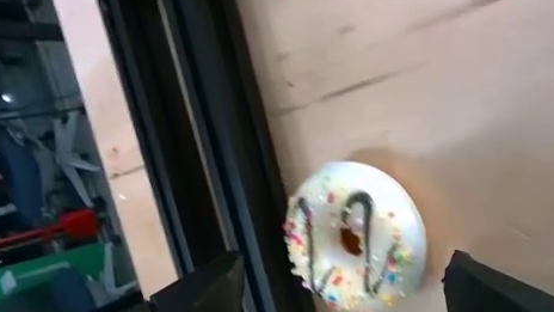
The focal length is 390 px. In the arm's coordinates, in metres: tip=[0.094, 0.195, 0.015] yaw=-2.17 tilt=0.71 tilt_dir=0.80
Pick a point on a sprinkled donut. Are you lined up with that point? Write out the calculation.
Sprinkled donut: pixel (355, 231)
Where the gripper would land if lowered straight down: (374, 260)
Error right in the picture ≈ -0.009 m
Error up in the picture ≈ 0.007 m
Picture right, in the arm's axes = (cos(yaw), sin(yaw)) = (cos(-2.17), sin(-2.17)) = (-0.564, -0.826)
Picture up, in the arm's axes = (-sin(yaw), cos(yaw)) = (0.826, -0.564)
Move = error right × picture right + error up × picture up = -0.009 × (-0.564, -0.826) + 0.007 × (0.826, -0.564) = (0.011, 0.003) m
Target = tip + move = (0.094, 0.195) + (0.011, 0.003) = (0.105, 0.198) m
Length of the move = √(0.011² + 0.003²) = 0.011 m
Lined up (within 0.02 m)? 0.011 < 0.02, so yes
